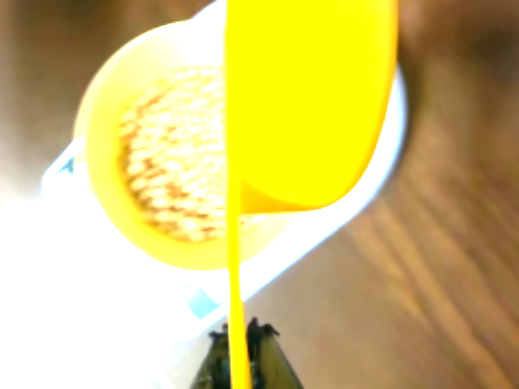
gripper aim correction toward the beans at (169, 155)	left by 36 mm; up by 11 mm
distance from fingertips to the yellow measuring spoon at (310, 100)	66 mm
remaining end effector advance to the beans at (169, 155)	147 mm
